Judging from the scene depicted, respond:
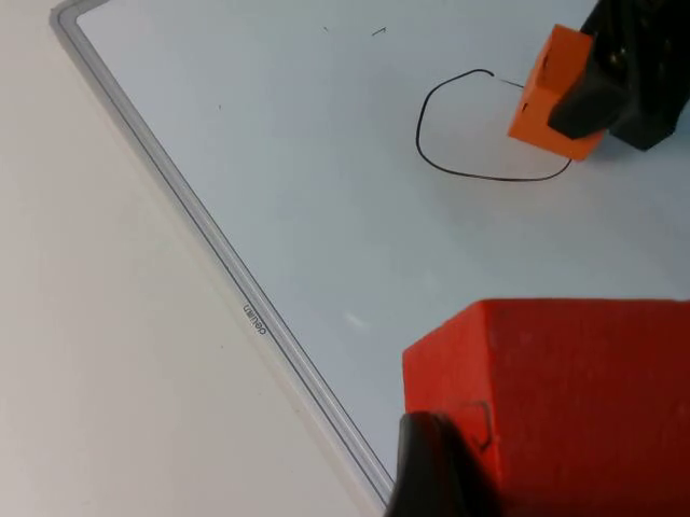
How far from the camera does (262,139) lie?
0.449 meters

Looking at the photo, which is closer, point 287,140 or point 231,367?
point 231,367

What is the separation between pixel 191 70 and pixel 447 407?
0.413m

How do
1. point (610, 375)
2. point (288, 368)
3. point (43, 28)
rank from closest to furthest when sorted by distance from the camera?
1. point (610, 375)
2. point (288, 368)
3. point (43, 28)

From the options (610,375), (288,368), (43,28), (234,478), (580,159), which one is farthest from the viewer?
(43,28)

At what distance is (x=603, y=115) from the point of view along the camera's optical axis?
353 mm

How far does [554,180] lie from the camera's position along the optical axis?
0.439 meters

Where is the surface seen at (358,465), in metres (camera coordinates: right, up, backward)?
(0.005, -0.107, -0.364)

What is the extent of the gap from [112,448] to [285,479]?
0.097 m

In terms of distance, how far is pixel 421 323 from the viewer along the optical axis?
0.396m

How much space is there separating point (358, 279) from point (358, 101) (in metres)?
0.135

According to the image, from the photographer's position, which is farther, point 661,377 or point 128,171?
point 128,171

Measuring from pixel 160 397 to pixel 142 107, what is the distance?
0.674ft

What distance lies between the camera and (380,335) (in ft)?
1.289

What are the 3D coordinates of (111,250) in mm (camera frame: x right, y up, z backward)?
(-149, 13, -417)

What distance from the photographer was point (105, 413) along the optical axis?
1.230 feet

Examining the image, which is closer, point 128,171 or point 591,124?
point 591,124

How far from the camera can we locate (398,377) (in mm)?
383

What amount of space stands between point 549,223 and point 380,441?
6.96 inches

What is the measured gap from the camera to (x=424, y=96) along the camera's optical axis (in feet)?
1.525

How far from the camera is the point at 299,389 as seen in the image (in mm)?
381

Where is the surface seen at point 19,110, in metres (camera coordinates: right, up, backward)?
(-0.227, 0.111, -0.460)

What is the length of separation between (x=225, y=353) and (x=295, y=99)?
7.36 inches
